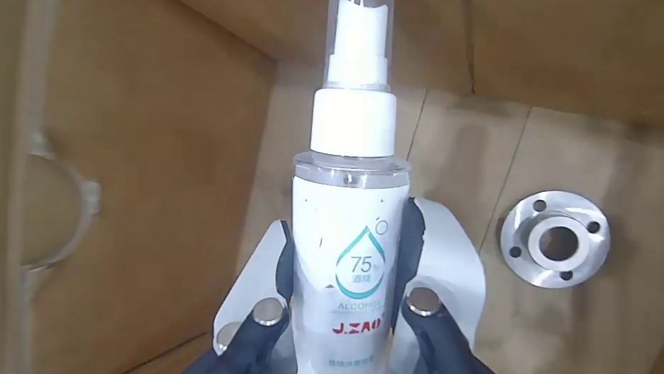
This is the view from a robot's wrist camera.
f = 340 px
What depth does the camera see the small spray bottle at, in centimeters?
~10.2cm
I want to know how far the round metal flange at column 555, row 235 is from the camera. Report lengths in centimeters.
~19.3cm
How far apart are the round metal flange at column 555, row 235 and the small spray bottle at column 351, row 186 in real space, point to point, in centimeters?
~15.0cm
